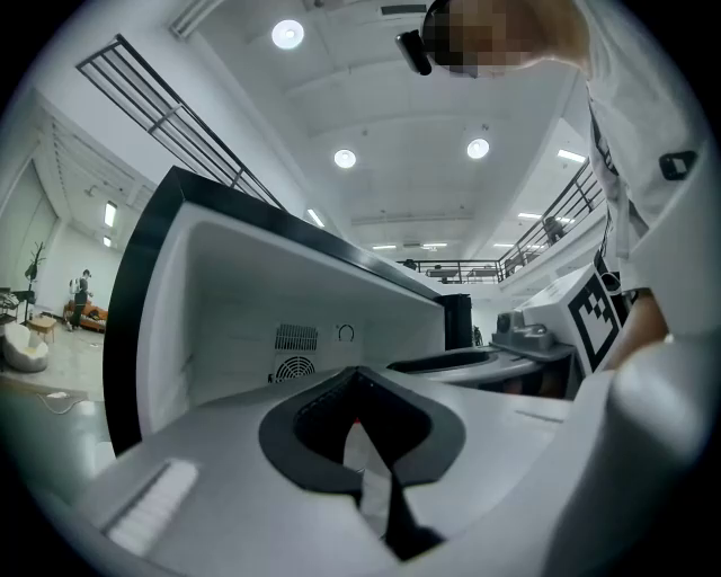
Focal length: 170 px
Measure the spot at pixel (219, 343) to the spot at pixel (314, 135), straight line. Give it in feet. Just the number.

18.0

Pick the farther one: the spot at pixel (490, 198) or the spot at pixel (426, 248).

spot at pixel (426, 248)

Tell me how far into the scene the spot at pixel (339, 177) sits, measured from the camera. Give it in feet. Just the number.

16.5

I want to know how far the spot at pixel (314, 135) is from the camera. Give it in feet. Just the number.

12.2

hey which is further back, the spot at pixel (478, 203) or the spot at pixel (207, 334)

spot at pixel (478, 203)

